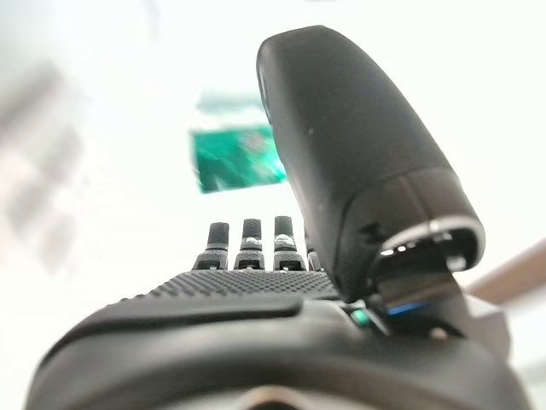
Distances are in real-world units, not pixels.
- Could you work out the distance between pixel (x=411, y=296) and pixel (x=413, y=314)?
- 3mm
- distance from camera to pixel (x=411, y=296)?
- 51mm
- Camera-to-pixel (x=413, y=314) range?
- 50mm
